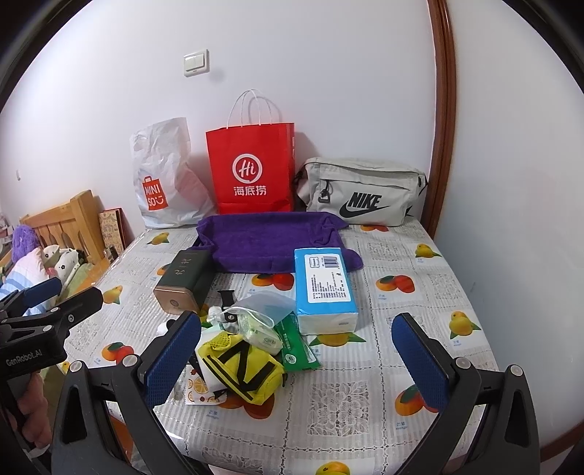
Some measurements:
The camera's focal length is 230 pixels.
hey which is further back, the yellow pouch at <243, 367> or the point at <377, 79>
point at <377, 79>

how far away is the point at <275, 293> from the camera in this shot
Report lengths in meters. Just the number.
0.398

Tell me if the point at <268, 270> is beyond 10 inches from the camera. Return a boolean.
true

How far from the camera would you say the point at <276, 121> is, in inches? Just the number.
24.2

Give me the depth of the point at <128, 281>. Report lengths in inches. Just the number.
16.8

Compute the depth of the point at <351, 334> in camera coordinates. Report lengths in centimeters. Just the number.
33.3

